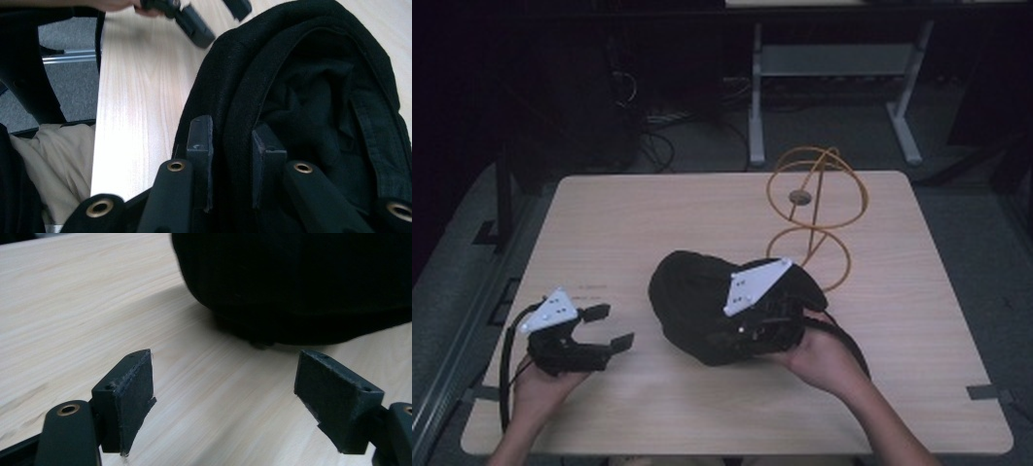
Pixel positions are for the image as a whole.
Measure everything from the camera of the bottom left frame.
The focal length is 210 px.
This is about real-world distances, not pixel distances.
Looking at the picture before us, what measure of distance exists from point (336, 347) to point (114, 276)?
0.311 metres

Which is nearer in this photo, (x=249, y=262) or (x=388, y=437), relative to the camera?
(x=388, y=437)

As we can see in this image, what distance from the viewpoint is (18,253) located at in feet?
1.061

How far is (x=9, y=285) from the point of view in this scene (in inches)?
10.44

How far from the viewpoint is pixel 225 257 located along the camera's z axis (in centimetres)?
15.1

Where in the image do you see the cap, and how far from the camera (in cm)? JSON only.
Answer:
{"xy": [301, 280], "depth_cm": 14.2}

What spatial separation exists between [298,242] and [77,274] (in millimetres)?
298

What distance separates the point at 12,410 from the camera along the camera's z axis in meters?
0.162

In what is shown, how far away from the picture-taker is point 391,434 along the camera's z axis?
0.059 m

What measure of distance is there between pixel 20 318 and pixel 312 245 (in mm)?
289

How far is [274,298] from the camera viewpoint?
0.158 m

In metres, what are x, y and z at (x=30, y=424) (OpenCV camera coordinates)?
(-0.131, 0.056, 0.156)

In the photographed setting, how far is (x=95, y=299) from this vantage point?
0.264m

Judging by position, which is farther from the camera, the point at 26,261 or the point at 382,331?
the point at 26,261

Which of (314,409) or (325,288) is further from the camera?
(325,288)

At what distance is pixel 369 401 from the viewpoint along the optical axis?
66 millimetres

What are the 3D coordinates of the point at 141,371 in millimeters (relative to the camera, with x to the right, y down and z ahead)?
(-26, 9, 86)

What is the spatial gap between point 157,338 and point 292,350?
5.87 inches
